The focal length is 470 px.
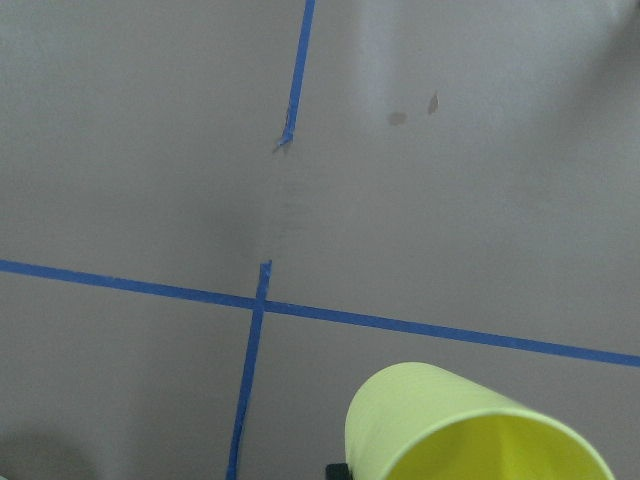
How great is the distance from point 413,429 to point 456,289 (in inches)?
11.68

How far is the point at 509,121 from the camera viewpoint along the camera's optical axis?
0.473m

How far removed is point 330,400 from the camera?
40.5 centimetres

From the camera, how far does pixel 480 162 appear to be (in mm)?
461

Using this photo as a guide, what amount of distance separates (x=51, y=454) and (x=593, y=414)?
46.8cm

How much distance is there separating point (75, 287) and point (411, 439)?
1.187ft

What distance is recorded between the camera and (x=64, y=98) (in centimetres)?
45.0

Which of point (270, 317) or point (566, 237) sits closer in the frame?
point (270, 317)

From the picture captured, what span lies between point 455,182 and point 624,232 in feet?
0.566

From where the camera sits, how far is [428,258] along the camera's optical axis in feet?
1.435

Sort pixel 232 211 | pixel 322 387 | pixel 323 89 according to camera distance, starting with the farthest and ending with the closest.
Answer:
pixel 323 89, pixel 232 211, pixel 322 387

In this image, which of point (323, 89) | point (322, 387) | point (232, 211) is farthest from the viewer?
point (323, 89)

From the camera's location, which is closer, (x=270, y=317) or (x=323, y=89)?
(x=270, y=317)

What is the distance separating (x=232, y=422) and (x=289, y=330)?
9.0 centimetres

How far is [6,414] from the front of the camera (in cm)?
38.7

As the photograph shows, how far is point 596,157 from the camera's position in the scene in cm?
47.0

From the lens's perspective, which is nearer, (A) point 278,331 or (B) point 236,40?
(A) point 278,331

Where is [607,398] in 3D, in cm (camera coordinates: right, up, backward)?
(25.9, -14.1, -41.9)

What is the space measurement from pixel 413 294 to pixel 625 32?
380mm

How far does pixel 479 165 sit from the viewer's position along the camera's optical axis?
1.511 feet

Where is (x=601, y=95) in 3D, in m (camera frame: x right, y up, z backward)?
(0.295, 0.154, -0.486)

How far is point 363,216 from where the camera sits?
0.442 meters

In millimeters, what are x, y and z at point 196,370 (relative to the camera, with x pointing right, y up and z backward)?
(-107, -111, -403)
